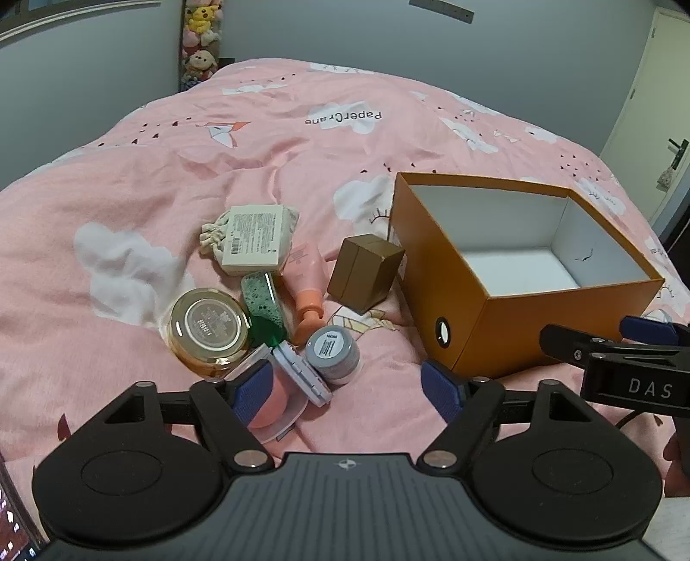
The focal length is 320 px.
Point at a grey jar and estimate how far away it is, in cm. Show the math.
Position in the image: (334, 352)
Edge pixels: (315, 332), (354, 374)
Size in the image = sqrt((354 - 315)**2 + (374 - 332)**2) = 57 px
True size ~ 4.8 cm
Depth = focal length * true size / size in the image = 320 * 4.8 / 57 = 26.9 cm
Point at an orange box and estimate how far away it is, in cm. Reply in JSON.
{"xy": [457, 294], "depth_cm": 23.8}
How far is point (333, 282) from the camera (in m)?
0.308
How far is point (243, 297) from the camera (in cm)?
30.4
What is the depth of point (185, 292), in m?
0.278
